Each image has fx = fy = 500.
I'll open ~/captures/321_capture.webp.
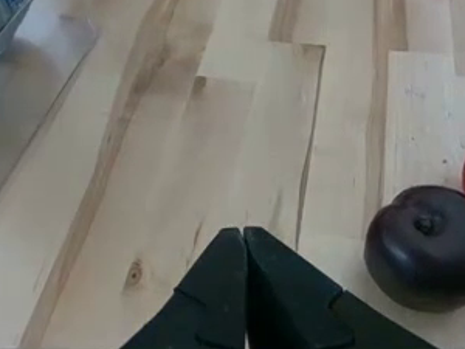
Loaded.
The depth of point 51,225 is 29.3 cm.
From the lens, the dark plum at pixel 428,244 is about 22.8 cm away.
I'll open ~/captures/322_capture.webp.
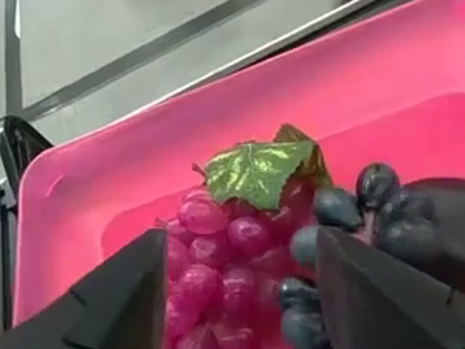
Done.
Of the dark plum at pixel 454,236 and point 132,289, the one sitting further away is the dark plum at pixel 454,236.
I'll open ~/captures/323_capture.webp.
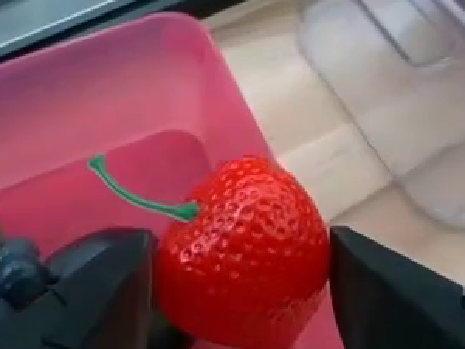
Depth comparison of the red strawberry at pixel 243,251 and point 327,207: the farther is point 327,207.
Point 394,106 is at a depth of 25.4 cm.
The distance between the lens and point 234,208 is 9.8 cm.
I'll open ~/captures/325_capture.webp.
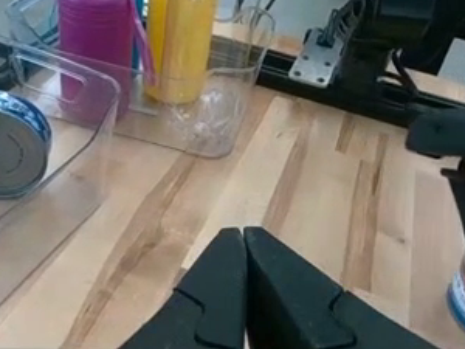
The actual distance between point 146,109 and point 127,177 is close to 10.4 cm.
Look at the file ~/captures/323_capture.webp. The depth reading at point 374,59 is 26.5 cm.
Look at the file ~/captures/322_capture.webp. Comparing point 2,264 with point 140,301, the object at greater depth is point 2,264.
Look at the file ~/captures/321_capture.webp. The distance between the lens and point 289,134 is 32.4 cm.
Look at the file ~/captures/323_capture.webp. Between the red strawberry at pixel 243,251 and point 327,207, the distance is 14.3 cm.
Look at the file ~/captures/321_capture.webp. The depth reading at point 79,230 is 29.1 cm.
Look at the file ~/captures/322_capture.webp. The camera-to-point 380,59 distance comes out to 26.2 cm.
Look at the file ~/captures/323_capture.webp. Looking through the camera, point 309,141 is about 24.6 cm away.
